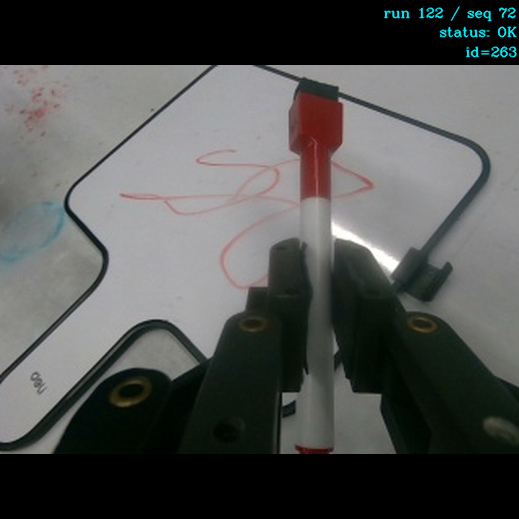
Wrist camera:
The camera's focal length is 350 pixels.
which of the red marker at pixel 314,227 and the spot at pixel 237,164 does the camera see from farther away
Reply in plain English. Of the red marker at pixel 314,227 and the spot at pixel 237,164, the one with the larger depth is the spot at pixel 237,164.
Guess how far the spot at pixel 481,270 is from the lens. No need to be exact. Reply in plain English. The camera sees the spot at pixel 481,270 at a depth of 137 mm.
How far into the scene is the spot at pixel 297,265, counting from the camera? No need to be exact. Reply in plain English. The camera depth at the spot at pixel 297,265 is 88 mm.
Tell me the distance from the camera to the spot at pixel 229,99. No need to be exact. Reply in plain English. Seen from the camera, the spot at pixel 229,99 lies at a depth of 234 mm.
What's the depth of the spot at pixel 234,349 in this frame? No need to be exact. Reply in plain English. The spot at pixel 234,349 lies at roughly 64 mm from the camera.
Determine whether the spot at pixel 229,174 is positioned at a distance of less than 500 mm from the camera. yes
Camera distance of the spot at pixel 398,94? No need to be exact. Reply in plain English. The spot at pixel 398,94 lies at roughly 196 mm from the camera.
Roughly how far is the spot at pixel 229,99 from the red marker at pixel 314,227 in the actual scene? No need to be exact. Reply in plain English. The spot at pixel 229,99 and the red marker at pixel 314,227 are 173 mm apart.
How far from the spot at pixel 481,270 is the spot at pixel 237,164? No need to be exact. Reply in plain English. The distance of the spot at pixel 237,164 from the spot at pixel 481,270 is about 135 mm.
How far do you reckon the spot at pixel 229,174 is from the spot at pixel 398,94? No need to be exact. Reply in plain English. The spot at pixel 229,174 and the spot at pixel 398,94 sit about 107 mm from each other.
